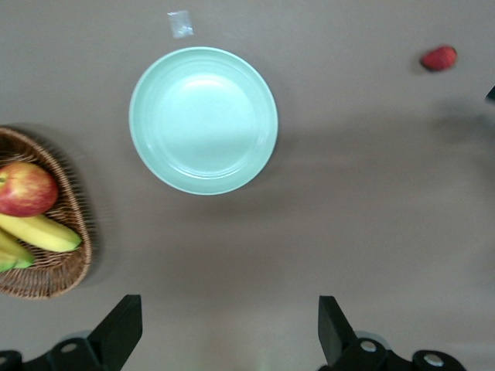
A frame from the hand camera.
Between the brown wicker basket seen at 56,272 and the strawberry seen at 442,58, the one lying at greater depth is the brown wicker basket.
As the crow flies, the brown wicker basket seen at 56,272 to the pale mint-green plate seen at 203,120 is 350 mm.
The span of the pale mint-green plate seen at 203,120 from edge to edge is 197 mm.
